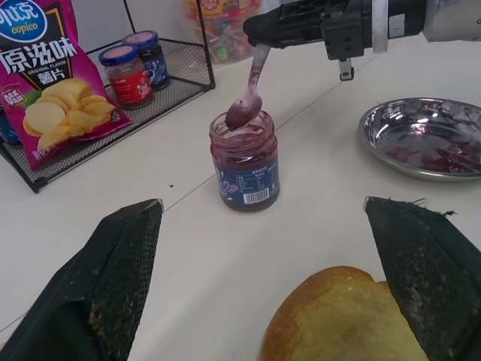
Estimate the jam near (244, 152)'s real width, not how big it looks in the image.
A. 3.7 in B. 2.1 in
B.
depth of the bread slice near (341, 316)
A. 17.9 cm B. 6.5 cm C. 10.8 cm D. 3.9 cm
A.
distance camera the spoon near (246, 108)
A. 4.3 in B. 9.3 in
B.
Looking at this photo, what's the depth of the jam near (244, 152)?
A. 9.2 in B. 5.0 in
A.
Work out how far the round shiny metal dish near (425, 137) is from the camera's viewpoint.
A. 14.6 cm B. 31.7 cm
B.
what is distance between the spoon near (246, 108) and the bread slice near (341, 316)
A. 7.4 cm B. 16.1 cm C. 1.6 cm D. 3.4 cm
B.
